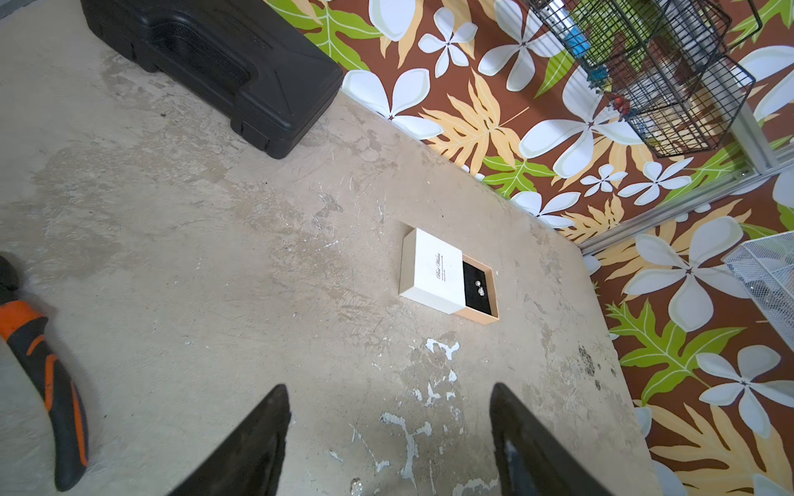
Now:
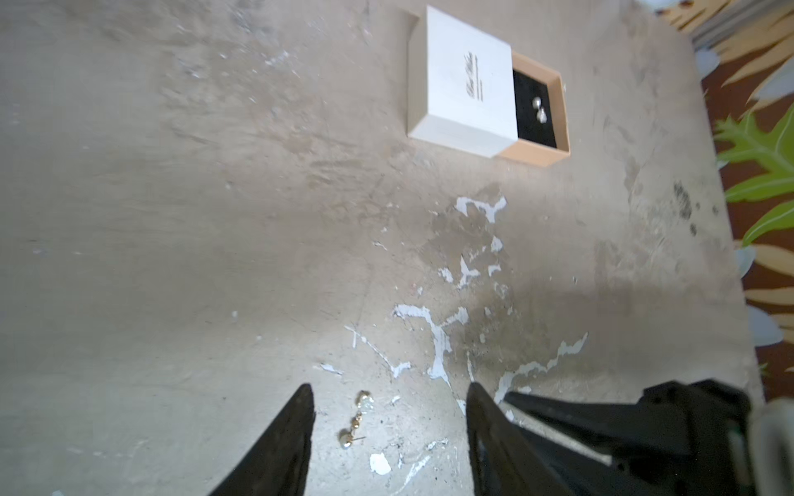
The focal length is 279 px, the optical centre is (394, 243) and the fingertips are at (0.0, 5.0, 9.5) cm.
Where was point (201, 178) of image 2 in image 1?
[281, 308]
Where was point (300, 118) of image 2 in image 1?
[339, 278]
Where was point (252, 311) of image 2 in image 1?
[294, 400]
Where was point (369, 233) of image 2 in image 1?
[371, 356]
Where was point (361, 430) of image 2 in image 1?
out of view
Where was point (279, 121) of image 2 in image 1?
[328, 278]
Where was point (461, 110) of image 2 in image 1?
[432, 285]
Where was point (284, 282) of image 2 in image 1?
[315, 384]
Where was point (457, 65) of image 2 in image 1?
[431, 260]
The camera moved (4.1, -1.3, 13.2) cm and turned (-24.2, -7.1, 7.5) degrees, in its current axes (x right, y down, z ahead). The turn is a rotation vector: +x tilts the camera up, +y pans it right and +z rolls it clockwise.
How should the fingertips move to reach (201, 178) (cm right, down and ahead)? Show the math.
Same point in image 1: (281, 308)
Lens distortion: small
Without the rotation = (281, 308) rotated by (24.2, 7.1, -7.5) degrees = (323, 200)
Shift in x = 323 − 201 = 122 px
Pixels from centre = 323 − 394 = -71 px
Depth = (focal length × move right − pixels from centre × move ahead) / shift = (279 × 4.1 − (-71) × 13.2) / 122 = (1143.9 − (-937.2)) / 122 = 2081.1 / 122 = 17.1 cm
Right of the camera ≈ -11.9 cm
Down from the camera ≈ -3.7 cm
Offset = (right, down, depth) − fingertips = (-11.9, -3.7, 17.1) − (0.0, 5.0, 9.5) = (-11.9, -8.7, 7.6) cm
Between the fingers? no
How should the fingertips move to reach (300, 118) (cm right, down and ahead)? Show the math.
Same point in image 1: (339, 278)
Lens distortion: small
Without the rotation = (339, 278) rotated by (24.2, 7.1, -7.5) degrees = (371, 163)
Shift in x = 371 − 300 = 71 px
Pixels from centre = 371 − 394 = -23 px
Depth = (focal length × move right − pixels from centre × move ahead) / shift = (279 × 4.1 − (-23) × 13.2) / 71 = (1143.9 − (-303.6)) / 71 = 1447.5 / 71 = 20.4 cm
Right of the camera ≈ -6.9 cm
Down from the camera ≈ -8.5 cm
Offset = (right, down, depth) − fingertips = (-6.9, -8.5, 20.4) − (0.0, 5.0, 9.5) = (-6.9, -13.5, 10.9) cm
Between the fingers? no
